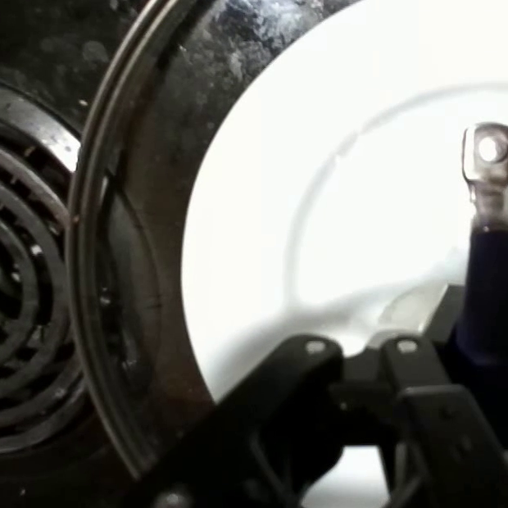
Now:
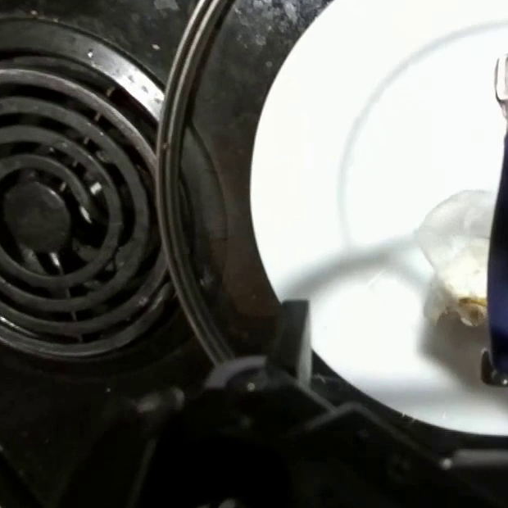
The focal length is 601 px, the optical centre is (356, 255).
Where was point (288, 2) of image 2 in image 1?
[232, 56]
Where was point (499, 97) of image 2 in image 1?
[467, 175]
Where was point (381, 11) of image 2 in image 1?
[335, 70]
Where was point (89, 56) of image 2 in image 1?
[8, 111]
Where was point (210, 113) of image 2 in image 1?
[143, 179]
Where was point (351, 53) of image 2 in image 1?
[301, 116]
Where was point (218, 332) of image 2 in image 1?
[146, 432]
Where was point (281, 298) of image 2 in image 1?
[215, 395]
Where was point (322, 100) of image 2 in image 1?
[267, 169]
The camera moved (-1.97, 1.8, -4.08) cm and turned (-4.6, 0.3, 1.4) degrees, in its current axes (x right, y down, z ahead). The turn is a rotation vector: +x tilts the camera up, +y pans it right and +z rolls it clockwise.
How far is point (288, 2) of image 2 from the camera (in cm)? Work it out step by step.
Match in image 1: (232, 56)
Lens distortion: small
Corrected for the turn = (232, 56) rotated by (4.6, -0.3, -1.4) degrees = (219, 4)
Parallax in x = 219 - 288 = -69 px
Pixels from centre = 219 - 356 = -137 px
Depth = (focal length * move right - pixels from centre * move ahead) / parallax = (601 * (-1.97) - (-137) * (-4.08)) / (-69) = (-1183.97 - 558.96) / (-69) = -1742.93 / (-69) = 25.3 cm
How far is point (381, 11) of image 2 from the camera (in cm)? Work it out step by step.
Match in image 1: (335, 70)
Lens distortion: small
Corrected for the turn = (335, 70) rotated by (4.6, -0.3, -1.4) degrees = (326, 16)
Parallax in x = 326 - 381 = -55 px
Pixels from centre = 326 - 356 = -30 px
Depth = (focal length * move right - pixels from centre * move ahead) / parallax = (601 * (-1.97) - (-30) * (-4.08)) / (-55) = (-1183.97 - 122.4) / (-55) = -1306.37 / (-55) = 23.8 cm
